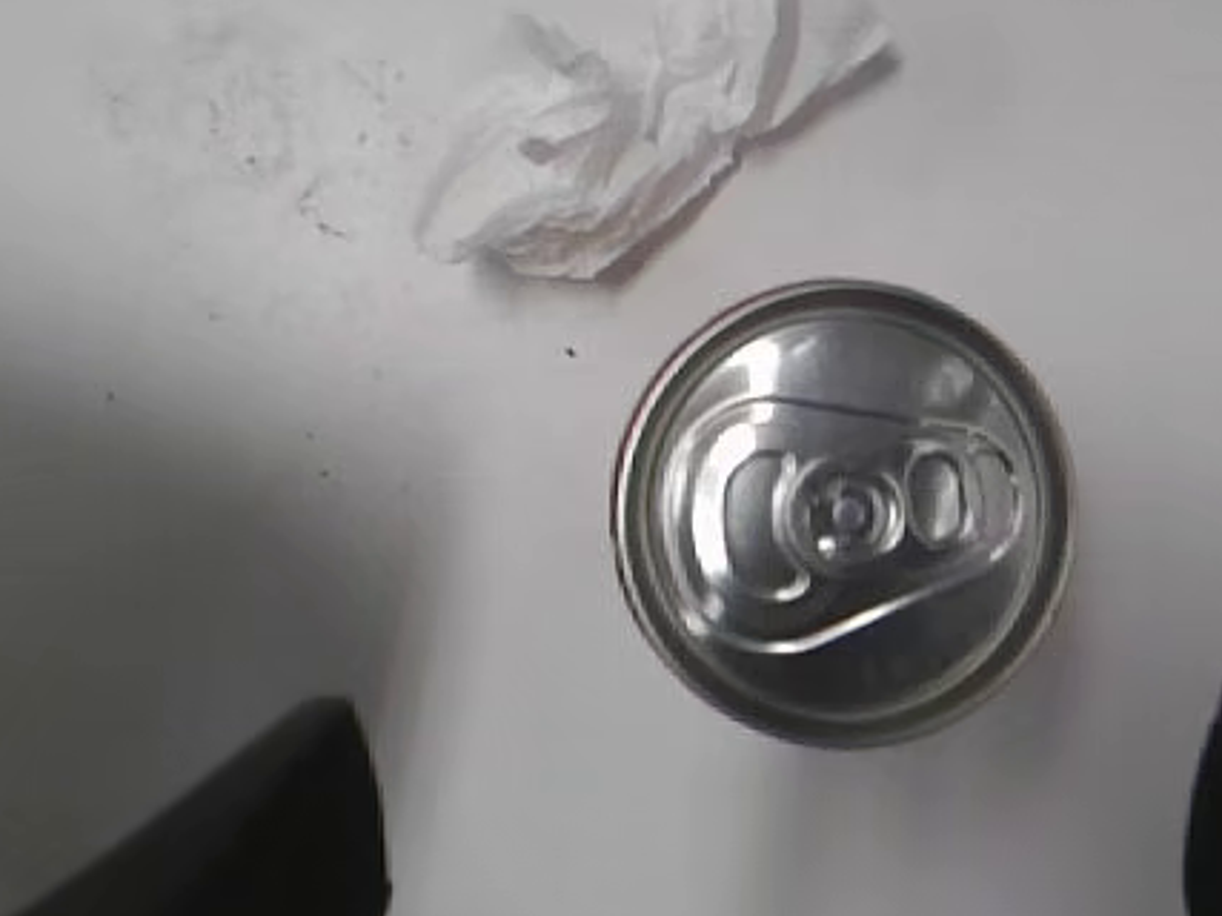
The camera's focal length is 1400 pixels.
### Sorting objects by depth in ascending order, with depth measured from the camera, which comes last, the tissue near <579, 156> or the can near <845, 470>?
the tissue

### Scanning the photo from the right edge inward, does the tissue near <579, 156> show up earlier than the can near <845, 470>?
no

### Scanning the image column by column from right to left, which do you reach first, the can near <845, 470> or the tissue near <579, 156>?
the can

### Printing this photo line by line beginning at the top, would the tissue near <579, 156> start printing earlier than the can near <845, 470>?
yes

